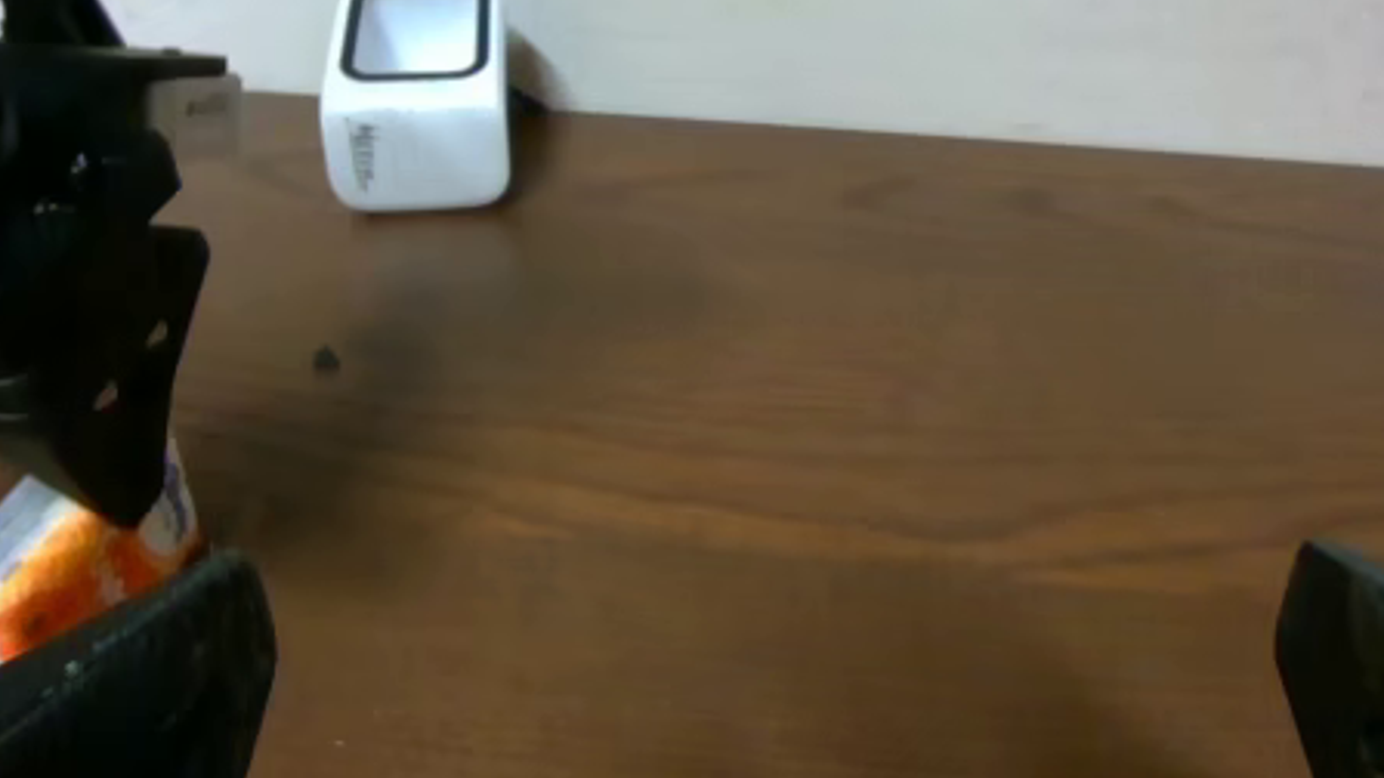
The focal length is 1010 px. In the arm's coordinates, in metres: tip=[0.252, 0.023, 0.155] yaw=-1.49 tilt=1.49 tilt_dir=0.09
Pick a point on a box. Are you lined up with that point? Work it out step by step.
Box: pixel (44, 566)
Spot straight below the gripper: below the image
Gap right in the image ≈ -0.167 m
Gap up in the image ≈ 0.102 m
Image right, in the arm's axes = (cos(yaw), sin(yaw)) = (cos(-1.49), sin(-1.49)) = (0.081, -0.997)
Image up, in the arm's axes = (-sin(yaw), cos(yaw)) = (0.997, 0.081)
Move = gap right × image right + gap up × image up = -0.167 × (0.081, -0.997) + 0.102 × (0.997, 0.081) = (0.088, 0.175) m
New position = tip + move = (0.252, 0.023) + (0.088, 0.175) = (0.340, 0.198) m
Distance to move = √(0.088² + 0.175²) = 0.196 m
Lined up (within 0.02 m)? 0.196 ≥ 0.02, so no
